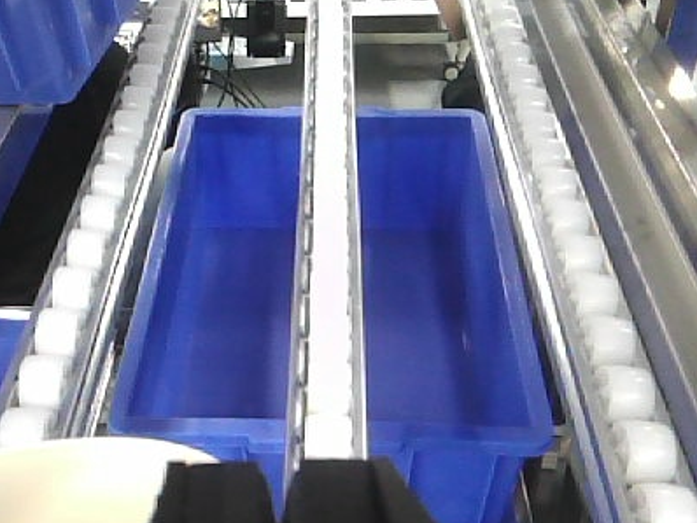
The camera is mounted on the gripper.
Measured in 3D, the distance from the spot at pixel column 181, row 214 to the spot at pixel column 147, row 315 is 19.1 centimeters.
The camera is separated from the spot at pixel column 363, row 373 by 44.4 centimeters.
When the spot at pixel column 251, row 427 and the spot at pixel column 487, row 188 are compared by camera distance, the farther is the spot at pixel column 487, row 188.
The Euclidean distance from the spot at pixel column 487, row 188 to the spot at pixel column 624, row 417 measures 52.8 centimeters.
From where the picture was taken, the spot at pixel column 181, row 214 is about 91.7 centimeters away.
The spot at pixel column 508, row 34 sits 76.0 centimeters from the camera.
Comparing the spot at pixel column 624, row 417 and the spot at pixel column 147, row 315, the smaller distance from the camera belongs to the spot at pixel column 624, row 417.
